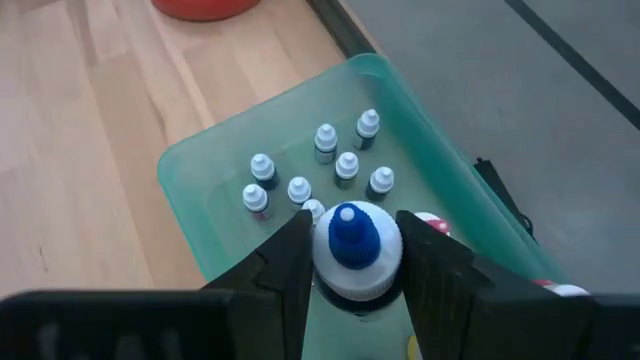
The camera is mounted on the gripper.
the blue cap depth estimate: 8.2 centimetres.
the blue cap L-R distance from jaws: 0.3 centimetres left.
